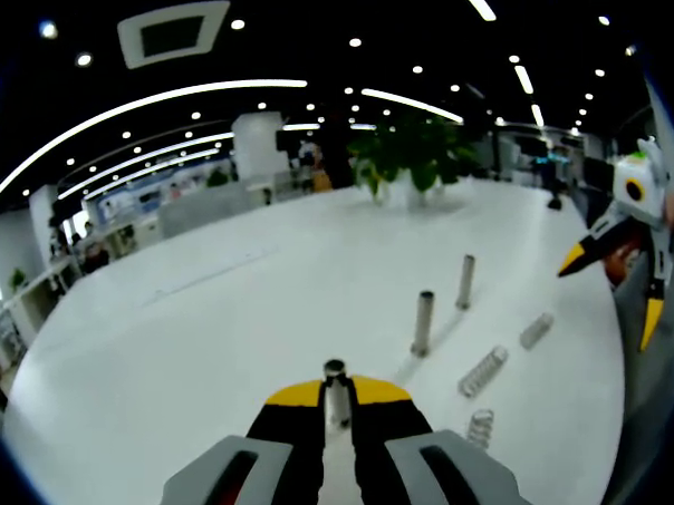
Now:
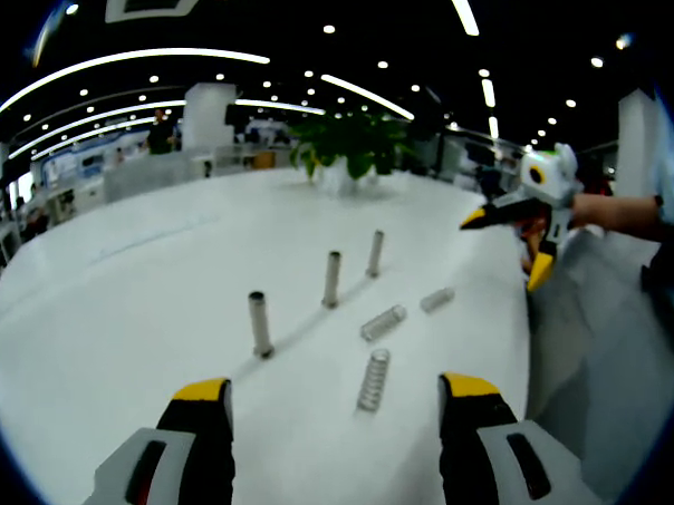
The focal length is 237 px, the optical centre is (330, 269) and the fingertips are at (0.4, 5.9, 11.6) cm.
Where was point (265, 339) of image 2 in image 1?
[344, 408]
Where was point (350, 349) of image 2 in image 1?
[449, 410]
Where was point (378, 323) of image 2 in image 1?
[479, 373]
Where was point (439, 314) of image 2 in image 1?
[539, 348]
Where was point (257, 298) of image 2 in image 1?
[336, 368]
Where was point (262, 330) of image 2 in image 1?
[341, 400]
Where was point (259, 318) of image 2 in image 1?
[338, 389]
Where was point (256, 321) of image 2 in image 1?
[333, 392]
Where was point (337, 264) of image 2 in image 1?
[429, 307]
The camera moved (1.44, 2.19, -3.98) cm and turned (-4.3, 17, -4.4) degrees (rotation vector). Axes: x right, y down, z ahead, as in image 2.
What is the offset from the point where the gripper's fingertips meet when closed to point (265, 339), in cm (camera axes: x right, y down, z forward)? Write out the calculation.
Match in image 1: (344, 408)
Lens distortion: too large to triangulate
Estimated depth ≈ 16.4 cm
Right of the camera ≈ -4.8 cm
Down from the camera ≈ 5.1 cm
Offset = (right, down, depth) - fingertips = (-4.8, 5.1, 16.4) - (0.4, 5.9, 11.6) = (-5.2, -0.8, 4.8) cm
Between the fingers? no
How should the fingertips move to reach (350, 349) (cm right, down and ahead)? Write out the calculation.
Match in image 1: (449, 410)
Lens distortion: too large to triangulate
Estimated depth ≈ 19.0 cm
Right of the camera ≈ 1.7 cm
Down from the camera ≈ 6.7 cm
Offset = (right, down, depth) - fingertips = (1.7, 6.7, 19.0) - (0.4, 5.9, 11.6) = (1.3, 0.8, 7.4) cm
Between the fingers? no
